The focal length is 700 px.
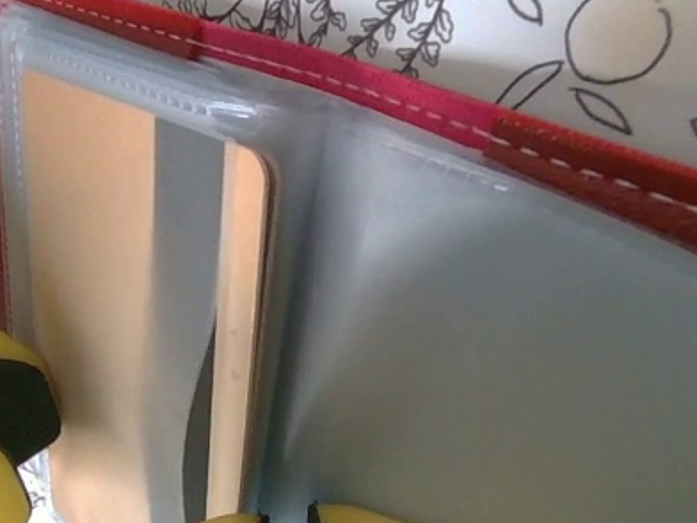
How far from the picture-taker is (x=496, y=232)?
6.8 cm

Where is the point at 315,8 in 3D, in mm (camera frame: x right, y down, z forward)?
(-4, -31, 85)

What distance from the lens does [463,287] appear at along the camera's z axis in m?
0.07

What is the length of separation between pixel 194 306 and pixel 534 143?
0.152ft

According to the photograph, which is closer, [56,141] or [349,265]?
[349,265]

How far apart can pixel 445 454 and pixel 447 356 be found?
0.038ft

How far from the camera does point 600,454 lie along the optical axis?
66 mm

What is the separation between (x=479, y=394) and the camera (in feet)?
0.24

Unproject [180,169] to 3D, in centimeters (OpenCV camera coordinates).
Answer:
(-2.1, -1.1, 8.5)

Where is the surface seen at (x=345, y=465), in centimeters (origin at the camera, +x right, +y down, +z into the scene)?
(0.0, 2.5, 8.6)

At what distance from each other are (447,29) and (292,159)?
0.02 m

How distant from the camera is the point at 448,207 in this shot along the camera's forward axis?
0.07 metres

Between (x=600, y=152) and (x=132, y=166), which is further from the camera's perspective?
(x=132, y=166)

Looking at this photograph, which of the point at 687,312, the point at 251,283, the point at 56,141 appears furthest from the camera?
the point at 56,141

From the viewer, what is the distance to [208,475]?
95 mm

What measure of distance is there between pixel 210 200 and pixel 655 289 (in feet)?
0.16

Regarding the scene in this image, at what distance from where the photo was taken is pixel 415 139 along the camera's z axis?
0.07 meters

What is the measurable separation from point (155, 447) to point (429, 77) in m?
0.07

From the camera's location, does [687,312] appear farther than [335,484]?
No

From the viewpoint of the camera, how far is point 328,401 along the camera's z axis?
8.5cm

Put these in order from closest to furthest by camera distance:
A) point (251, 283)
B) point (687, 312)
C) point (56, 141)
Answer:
point (687, 312) → point (251, 283) → point (56, 141)

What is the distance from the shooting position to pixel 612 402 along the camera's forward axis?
65mm
